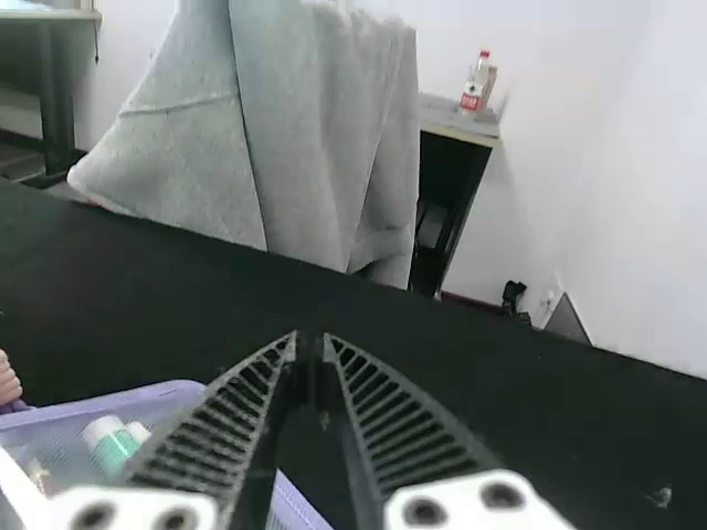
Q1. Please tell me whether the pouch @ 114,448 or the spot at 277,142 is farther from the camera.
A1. the spot at 277,142

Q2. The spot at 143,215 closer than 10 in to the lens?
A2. no

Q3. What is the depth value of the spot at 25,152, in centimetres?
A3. 220.4 cm

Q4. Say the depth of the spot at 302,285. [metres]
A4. 0.449 m

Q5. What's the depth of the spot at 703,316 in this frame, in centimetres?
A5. 72.5 cm

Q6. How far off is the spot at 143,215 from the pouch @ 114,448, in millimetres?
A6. 292 mm

